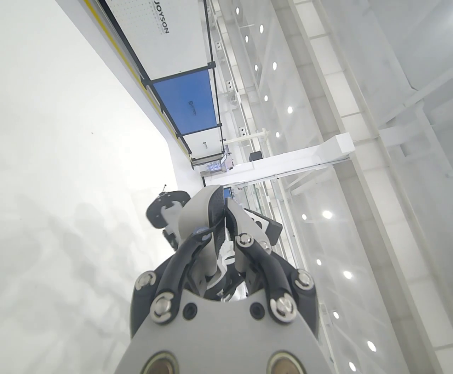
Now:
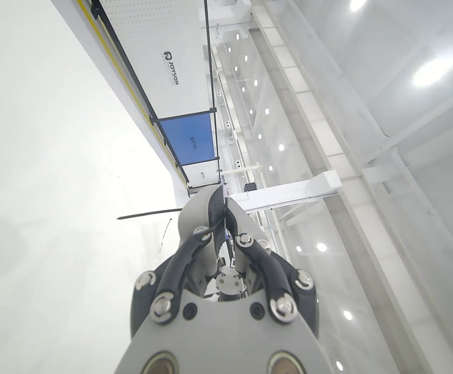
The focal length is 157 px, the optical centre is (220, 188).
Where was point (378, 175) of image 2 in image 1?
[396, 136]
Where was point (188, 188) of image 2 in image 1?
[191, 160]
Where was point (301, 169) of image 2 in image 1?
[311, 134]
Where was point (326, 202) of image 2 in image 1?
[336, 169]
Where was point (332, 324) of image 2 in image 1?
[331, 281]
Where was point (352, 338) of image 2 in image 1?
[349, 292]
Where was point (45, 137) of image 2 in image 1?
out of view
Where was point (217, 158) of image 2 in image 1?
[219, 124]
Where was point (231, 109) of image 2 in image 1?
[234, 66]
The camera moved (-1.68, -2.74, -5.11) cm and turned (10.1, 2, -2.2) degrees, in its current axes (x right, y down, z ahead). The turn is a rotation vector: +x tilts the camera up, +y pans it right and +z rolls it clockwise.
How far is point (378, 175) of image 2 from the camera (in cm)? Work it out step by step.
Match in image 1: (396, 136)
Lens distortion: small
With the camera's turn undone = (396, 136) rotated by (-10.1, -2, 2.2) degrees = (379, 173)
Disparity in y = 173 - 175 = -2 px, too small to triangulate
Depth by eye ≈ 259.9 cm
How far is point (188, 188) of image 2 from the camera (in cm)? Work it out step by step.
Match in image 1: (191, 160)
Lens distortion: small
With the camera's turn undone = (191, 160) rotated by (-10.1, -2, 2.2) degrees = (186, 187)
Disparity in x = 186 - 188 = -2 px, too small to triangulate
Depth by eye ≈ 307.9 cm
